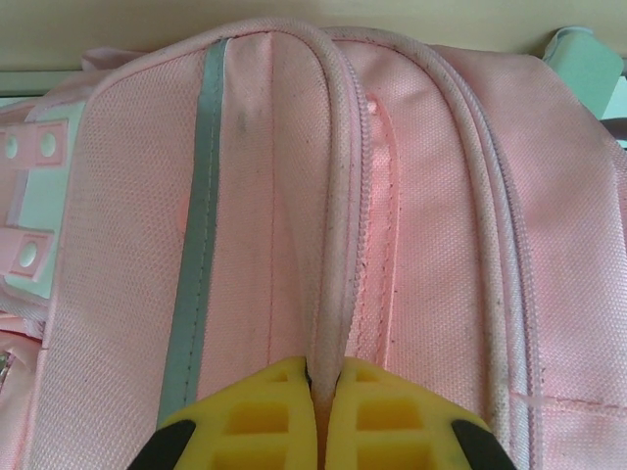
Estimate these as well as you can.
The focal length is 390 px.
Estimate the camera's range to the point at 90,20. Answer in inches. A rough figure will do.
In this image, the depth of the point at 90,20 is roughly 13 inches.
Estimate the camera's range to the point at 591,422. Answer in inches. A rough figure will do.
In this image, the depth of the point at 591,422 is roughly 4 inches.
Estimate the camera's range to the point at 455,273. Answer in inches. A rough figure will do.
In this image, the depth of the point at 455,273 is roughly 5 inches.
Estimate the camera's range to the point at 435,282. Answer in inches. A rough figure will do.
In this image, the depth of the point at 435,282 is roughly 5 inches.
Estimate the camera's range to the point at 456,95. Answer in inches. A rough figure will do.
In this image, the depth of the point at 456,95 is roughly 5 inches.
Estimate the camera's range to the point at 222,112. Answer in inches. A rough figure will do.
In this image, the depth of the point at 222,112 is roughly 5 inches.
